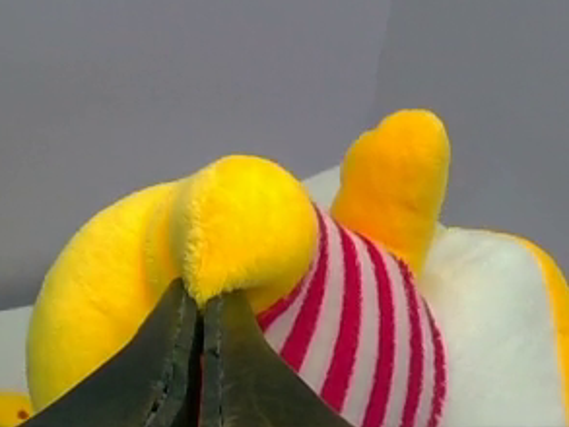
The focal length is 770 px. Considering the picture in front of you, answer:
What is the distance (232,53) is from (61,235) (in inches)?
11.85

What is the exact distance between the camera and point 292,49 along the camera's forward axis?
0.90 metres

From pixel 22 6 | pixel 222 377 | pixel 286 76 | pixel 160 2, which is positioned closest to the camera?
pixel 222 377

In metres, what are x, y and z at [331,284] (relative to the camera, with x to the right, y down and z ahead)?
(0.009, 0.014, 0.156)

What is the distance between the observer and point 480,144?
2.594 feet

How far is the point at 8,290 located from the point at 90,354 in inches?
33.17

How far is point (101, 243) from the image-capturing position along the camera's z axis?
0.15 metres

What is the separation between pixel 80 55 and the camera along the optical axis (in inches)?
31.10

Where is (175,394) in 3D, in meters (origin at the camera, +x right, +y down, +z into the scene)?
(-0.013, 0.021, 0.088)

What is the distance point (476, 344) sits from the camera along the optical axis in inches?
7.43

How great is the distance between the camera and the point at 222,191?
14.1 cm

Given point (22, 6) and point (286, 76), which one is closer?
point (22, 6)

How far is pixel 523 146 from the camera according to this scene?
735 mm

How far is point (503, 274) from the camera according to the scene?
20.2cm

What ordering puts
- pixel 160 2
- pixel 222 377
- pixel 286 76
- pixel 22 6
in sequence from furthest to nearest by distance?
pixel 286 76
pixel 160 2
pixel 22 6
pixel 222 377

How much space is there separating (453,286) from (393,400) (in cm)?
4.8

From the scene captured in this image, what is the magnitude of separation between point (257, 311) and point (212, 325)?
0.090 feet

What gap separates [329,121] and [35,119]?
369 mm

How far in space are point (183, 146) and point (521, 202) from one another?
39.1 centimetres

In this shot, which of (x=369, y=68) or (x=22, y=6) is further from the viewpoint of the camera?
(x=369, y=68)

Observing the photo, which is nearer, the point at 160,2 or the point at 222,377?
the point at 222,377

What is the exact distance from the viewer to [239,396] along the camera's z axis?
0.09 metres

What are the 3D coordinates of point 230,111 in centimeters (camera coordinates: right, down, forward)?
(-6.6, -12.2, 91.2)
